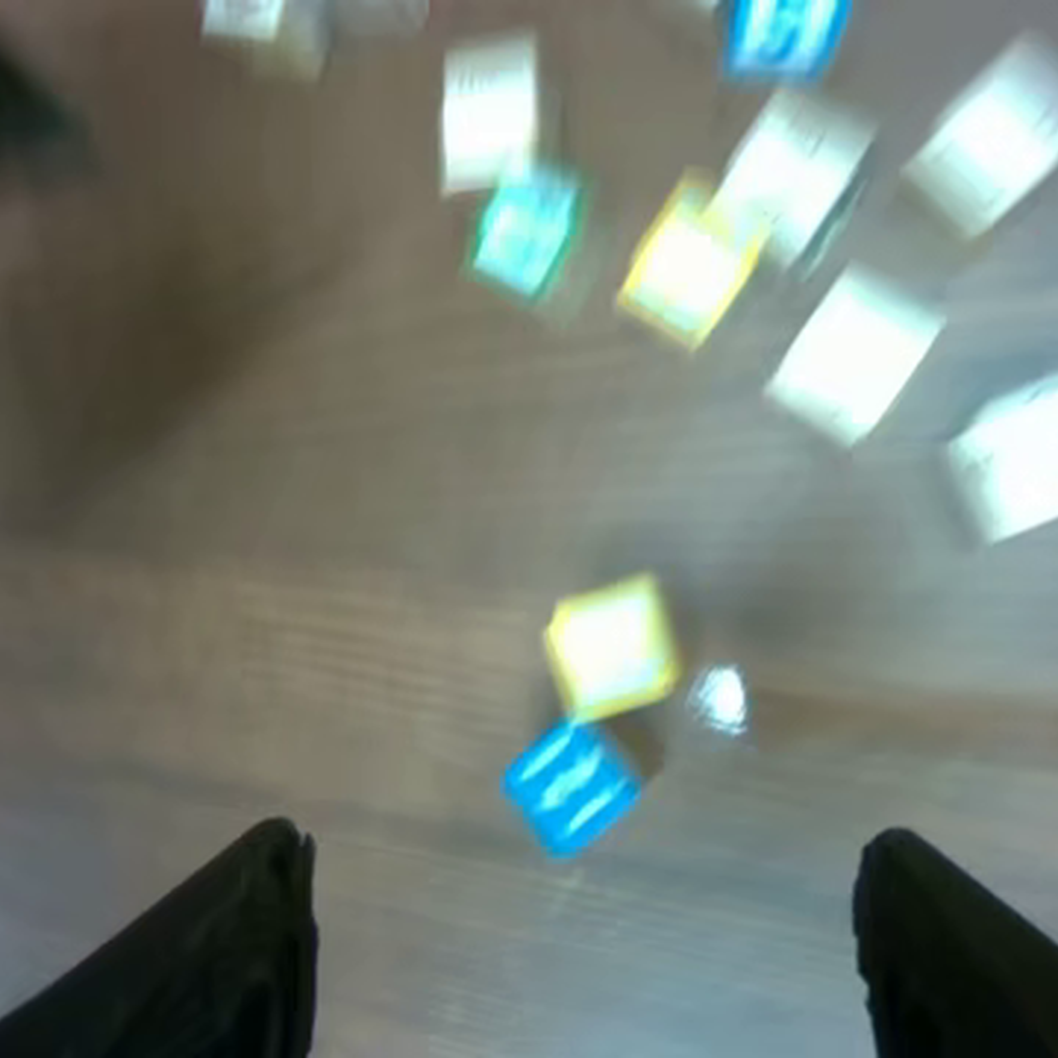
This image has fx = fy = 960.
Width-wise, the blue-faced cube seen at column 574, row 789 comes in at 0.03 m.
